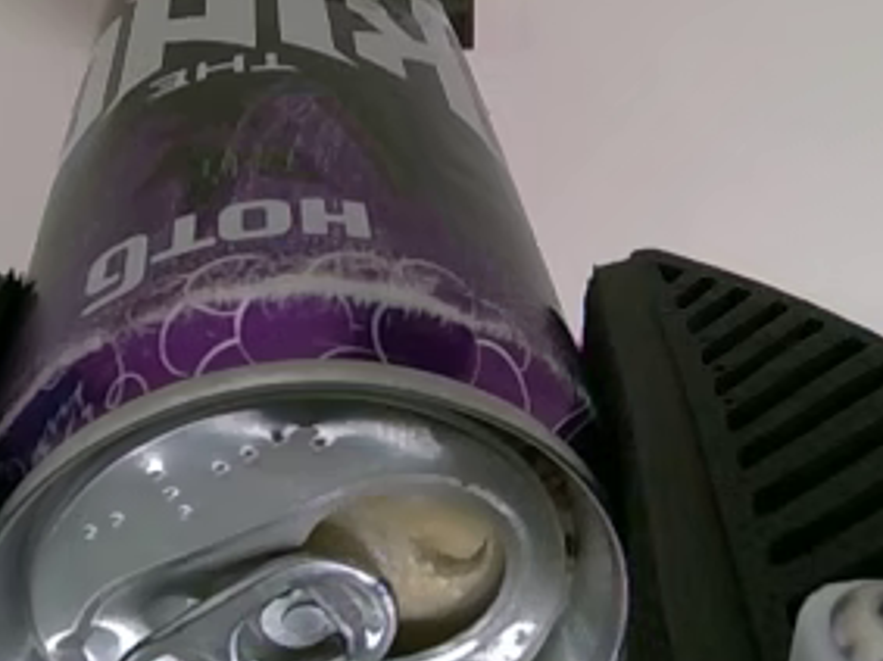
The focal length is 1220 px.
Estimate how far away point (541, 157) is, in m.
0.259
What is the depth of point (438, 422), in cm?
9.7
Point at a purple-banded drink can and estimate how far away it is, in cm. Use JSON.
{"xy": [301, 587], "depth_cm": 9.8}
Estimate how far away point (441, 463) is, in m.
0.098
